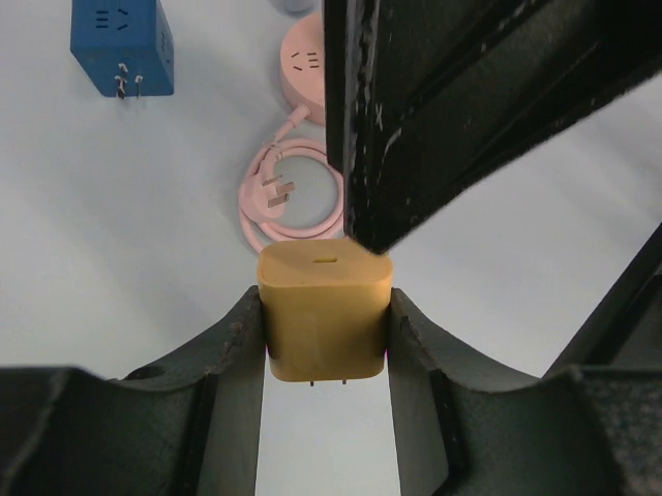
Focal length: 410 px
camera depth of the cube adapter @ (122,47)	0.29 m.
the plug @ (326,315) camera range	0.13 m.
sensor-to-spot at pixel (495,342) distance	0.33 m.
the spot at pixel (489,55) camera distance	0.08 m.
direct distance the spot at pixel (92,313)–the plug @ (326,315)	0.24 m.
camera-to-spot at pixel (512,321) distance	0.33 m.
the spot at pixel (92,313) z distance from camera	0.30 m.
